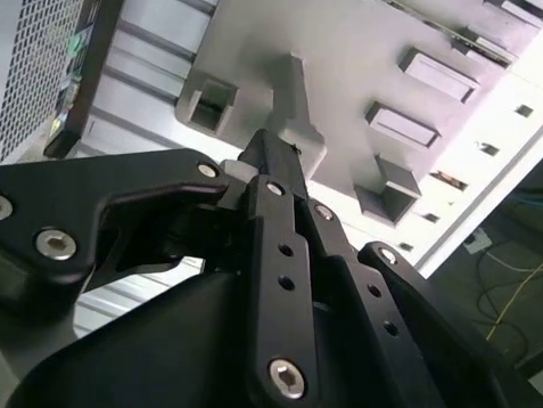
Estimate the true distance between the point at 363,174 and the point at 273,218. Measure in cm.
30.1 centimetres
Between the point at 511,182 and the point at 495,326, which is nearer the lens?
The point at 511,182
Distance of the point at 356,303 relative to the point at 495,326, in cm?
187.4 centimetres
